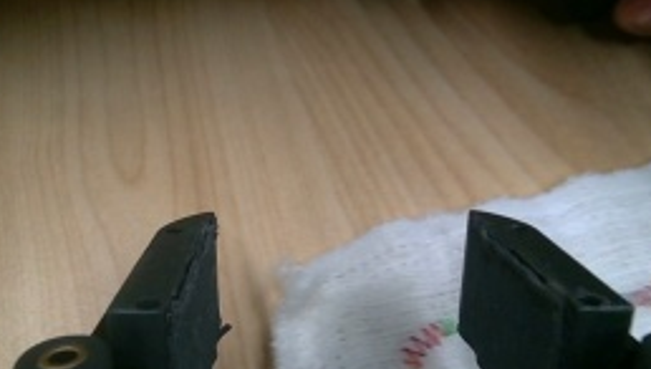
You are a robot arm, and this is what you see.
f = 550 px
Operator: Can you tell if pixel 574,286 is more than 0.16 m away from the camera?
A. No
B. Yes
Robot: A
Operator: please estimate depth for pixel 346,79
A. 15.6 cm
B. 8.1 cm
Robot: A
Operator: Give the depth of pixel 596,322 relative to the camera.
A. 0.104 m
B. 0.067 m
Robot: B
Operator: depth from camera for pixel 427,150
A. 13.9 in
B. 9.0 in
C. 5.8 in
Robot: C
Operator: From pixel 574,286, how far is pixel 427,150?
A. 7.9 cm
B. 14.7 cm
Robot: A
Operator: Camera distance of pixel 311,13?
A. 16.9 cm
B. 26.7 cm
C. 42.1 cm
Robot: A
